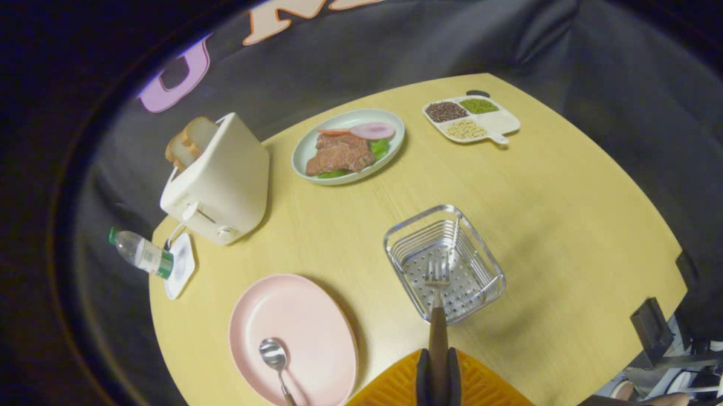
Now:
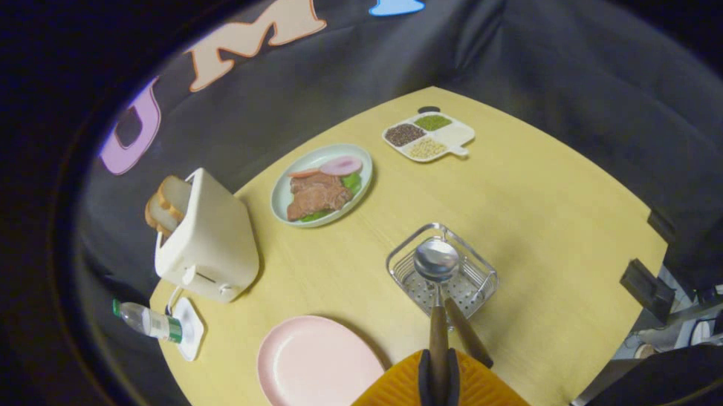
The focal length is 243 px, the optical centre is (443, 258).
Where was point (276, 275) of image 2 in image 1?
[278, 227]
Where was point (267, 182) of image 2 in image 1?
[296, 134]
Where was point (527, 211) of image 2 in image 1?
[554, 217]
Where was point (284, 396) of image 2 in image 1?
[250, 355]
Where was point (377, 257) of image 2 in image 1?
[383, 228]
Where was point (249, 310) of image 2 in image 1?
[242, 257]
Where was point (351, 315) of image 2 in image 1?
[340, 284]
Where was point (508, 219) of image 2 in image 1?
[532, 220]
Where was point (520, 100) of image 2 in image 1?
[576, 105]
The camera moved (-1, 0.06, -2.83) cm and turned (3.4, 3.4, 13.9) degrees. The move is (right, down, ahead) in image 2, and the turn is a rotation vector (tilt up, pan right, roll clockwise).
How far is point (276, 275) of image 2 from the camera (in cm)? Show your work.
In image 1: (278, 227)
Lens distortion: too large to triangulate
Estimated depth ≈ 32.5 cm
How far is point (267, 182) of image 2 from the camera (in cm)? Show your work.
In image 1: (296, 134)
Lens distortion: too large to triangulate
Estimated depth ≈ 41.5 cm
